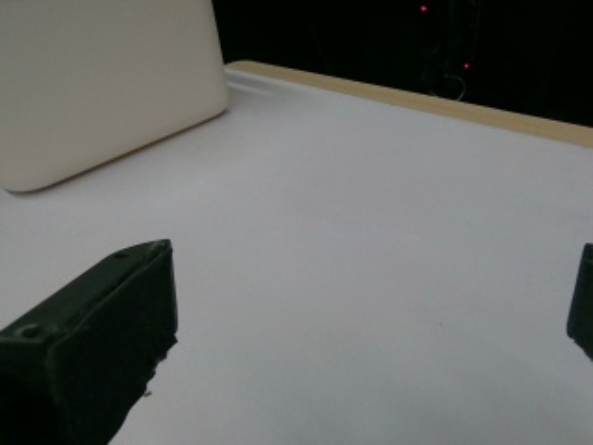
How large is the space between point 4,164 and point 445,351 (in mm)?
361

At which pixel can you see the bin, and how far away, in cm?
(78, 84), 35.2 cm

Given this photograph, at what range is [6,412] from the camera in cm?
5.8

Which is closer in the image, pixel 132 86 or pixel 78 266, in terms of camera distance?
pixel 78 266

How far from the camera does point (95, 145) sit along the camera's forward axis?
0.381 meters

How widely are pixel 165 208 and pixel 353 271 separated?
0.541ft

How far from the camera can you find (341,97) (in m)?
0.485

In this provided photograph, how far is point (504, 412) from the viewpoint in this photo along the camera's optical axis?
16.2cm

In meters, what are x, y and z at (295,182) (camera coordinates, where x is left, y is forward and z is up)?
(0.000, 0.335, 0.033)

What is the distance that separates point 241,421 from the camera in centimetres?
17.7

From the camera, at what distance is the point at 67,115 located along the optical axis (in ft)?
1.168

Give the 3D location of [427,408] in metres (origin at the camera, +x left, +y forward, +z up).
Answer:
(-0.057, 0.169, -0.080)

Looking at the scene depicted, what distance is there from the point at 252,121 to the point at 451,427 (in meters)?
0.369

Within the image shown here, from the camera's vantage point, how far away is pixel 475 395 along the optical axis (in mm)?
170

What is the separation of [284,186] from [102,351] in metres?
0.272

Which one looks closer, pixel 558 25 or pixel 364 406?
pixel 364 406

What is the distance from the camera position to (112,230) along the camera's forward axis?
0.310 m

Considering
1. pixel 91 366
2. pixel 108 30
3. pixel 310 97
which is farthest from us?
pixel 310 97
